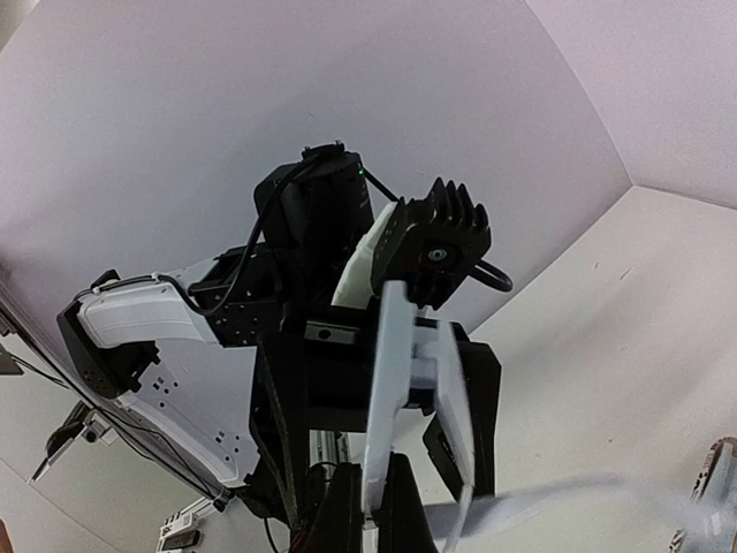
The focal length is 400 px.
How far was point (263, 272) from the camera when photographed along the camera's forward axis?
0.26m

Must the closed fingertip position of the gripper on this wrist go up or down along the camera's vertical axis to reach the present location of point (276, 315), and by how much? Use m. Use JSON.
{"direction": "up", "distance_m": 0.027}

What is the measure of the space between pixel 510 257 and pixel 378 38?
1.402 feet

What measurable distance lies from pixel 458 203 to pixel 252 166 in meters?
0.48

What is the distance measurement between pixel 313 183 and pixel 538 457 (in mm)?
384

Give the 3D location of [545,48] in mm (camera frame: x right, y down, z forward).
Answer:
(324, -399, 563)

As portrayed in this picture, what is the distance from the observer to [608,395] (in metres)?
0.38

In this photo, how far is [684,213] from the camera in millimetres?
467

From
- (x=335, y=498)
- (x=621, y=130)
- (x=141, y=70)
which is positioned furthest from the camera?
(x=621, y=130)

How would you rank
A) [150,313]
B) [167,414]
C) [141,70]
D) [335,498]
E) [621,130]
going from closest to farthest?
[335,498], [150,313], [167,414], [141,70], [621,130]

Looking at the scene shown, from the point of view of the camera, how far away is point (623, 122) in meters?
0.55

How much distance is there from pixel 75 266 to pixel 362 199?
1.916 feet

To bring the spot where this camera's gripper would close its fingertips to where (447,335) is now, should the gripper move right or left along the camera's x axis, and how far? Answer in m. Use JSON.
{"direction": "right", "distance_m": 0.044}

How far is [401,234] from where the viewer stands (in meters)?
0.15

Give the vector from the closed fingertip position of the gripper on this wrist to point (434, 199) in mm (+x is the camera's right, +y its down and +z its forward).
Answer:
(28, -81, 51)

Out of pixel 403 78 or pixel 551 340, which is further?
pixel 403 78

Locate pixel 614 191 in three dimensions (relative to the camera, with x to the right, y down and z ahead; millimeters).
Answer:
(499, -168, 658)

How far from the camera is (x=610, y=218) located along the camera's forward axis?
605mm

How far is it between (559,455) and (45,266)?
2.715 ft

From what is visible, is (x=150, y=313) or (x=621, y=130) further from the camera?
(x=621, y=130)

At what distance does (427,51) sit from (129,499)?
5.269ft

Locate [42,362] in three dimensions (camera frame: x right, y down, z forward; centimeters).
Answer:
(-67.9, 18.1, 64.4)

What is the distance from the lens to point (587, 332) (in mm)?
474

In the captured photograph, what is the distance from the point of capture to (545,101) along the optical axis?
0.59 meters

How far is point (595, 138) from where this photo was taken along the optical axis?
0.62m

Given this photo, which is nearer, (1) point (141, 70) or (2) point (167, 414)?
(2) point (167, 414)

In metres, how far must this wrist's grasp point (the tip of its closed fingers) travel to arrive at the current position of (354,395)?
0.11
